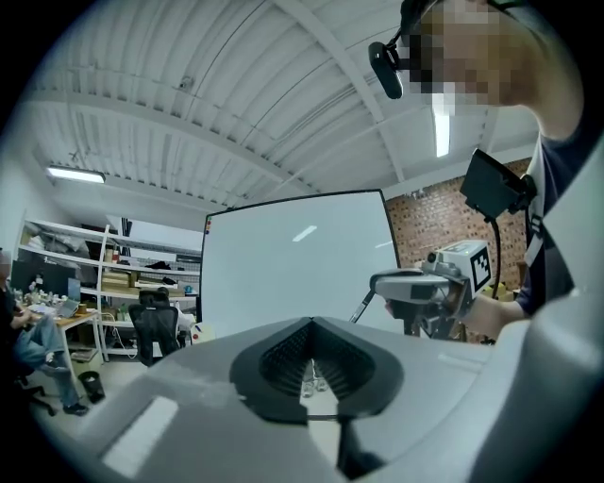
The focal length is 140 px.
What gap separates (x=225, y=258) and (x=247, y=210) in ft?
1.056

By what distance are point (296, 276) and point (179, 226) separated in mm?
3129

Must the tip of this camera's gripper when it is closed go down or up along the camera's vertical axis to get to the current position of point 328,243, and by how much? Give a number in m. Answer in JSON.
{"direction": "up", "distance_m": 0.058}

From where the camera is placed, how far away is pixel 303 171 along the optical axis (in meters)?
1.812

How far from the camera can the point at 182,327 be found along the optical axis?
123.9cm

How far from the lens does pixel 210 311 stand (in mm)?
715

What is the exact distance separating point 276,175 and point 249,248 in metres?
1.447

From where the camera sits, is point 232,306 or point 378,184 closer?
point 232,306

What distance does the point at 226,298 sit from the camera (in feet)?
2.372

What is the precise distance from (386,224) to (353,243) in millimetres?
215

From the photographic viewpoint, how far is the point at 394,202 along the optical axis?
2059mm

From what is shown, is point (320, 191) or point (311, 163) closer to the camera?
point (311, 163)

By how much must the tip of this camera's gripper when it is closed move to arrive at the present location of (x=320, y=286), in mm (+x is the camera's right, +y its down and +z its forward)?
(65, 148, 562)

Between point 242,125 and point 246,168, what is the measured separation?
2.202 ft

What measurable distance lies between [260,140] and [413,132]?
191.6cm

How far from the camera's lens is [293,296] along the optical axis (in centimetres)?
67.9

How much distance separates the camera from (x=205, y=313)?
0.716 metres

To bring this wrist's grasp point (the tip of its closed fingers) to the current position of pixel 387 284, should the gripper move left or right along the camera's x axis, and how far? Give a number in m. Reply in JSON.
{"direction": "right", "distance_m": 0.101}

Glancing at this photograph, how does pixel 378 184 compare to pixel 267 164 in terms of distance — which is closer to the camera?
pixel 267 164

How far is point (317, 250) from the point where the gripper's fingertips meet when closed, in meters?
0.607

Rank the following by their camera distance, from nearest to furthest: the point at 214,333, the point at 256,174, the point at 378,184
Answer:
the point at 214,333 → the point at 256,174 → the point at 378,184

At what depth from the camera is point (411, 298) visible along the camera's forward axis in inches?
6.05

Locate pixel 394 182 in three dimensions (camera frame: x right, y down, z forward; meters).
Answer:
(1.658, -1.157, 2.269)

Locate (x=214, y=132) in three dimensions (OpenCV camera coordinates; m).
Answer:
(-1.027, -1.278, 1.209)

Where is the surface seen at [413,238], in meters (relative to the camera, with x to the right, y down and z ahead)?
(1.603, -0.099, 1.815)

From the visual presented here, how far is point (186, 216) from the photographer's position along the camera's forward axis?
2.449 metres

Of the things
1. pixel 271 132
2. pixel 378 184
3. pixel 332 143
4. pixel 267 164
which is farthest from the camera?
pixel 378 184
